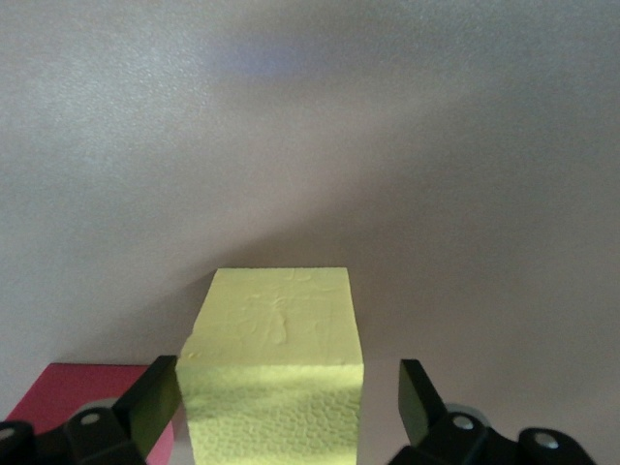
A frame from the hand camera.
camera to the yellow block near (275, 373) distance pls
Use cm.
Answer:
~12.0 centimeters
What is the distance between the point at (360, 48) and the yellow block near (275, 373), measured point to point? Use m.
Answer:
~0.121 meters
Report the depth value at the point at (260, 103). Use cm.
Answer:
~14.8 centimeters
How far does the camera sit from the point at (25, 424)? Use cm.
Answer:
~9.9 centimeters
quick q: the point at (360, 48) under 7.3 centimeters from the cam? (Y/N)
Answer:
N
